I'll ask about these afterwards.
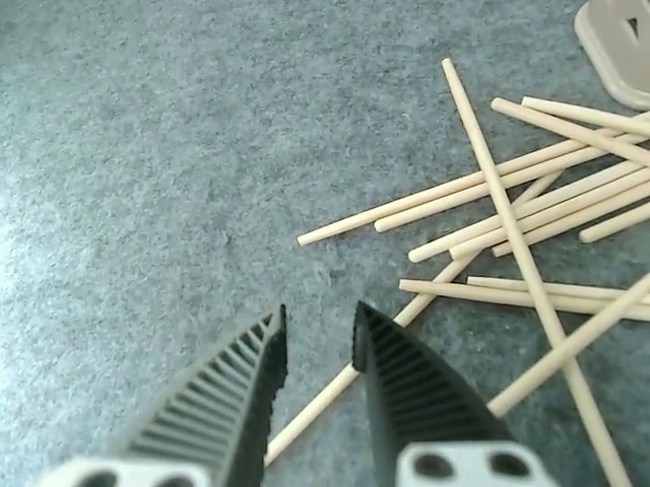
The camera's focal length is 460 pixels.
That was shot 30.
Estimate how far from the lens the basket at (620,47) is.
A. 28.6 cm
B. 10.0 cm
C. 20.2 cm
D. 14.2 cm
C
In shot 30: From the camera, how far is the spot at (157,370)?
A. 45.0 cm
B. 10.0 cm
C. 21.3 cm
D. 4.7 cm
C
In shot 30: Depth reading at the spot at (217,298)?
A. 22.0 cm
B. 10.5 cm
A
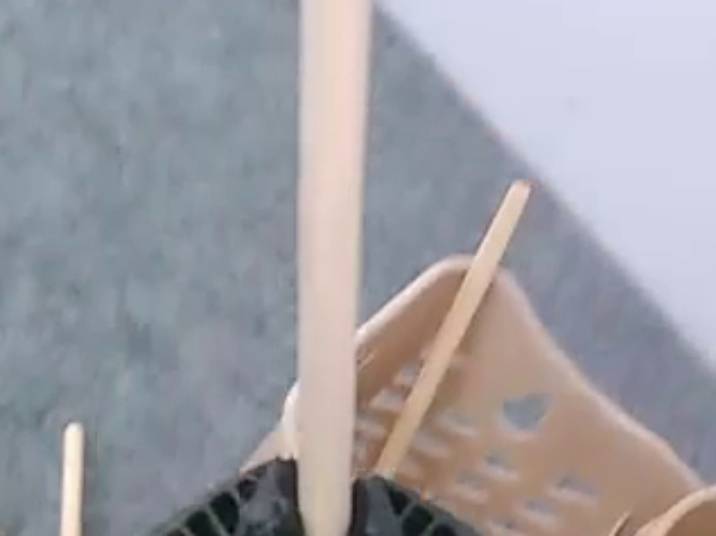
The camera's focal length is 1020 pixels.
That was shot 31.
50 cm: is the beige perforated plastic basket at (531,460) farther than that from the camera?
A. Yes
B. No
B
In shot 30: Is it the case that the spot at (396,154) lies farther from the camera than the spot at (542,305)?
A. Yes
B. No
A
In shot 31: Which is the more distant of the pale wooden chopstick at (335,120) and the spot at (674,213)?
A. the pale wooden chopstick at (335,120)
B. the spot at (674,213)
B
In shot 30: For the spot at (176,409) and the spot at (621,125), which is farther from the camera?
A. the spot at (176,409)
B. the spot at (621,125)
B
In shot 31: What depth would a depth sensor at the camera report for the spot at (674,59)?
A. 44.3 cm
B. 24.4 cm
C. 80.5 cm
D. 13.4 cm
A
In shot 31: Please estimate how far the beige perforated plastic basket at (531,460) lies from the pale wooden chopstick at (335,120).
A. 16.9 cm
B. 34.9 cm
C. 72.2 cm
A
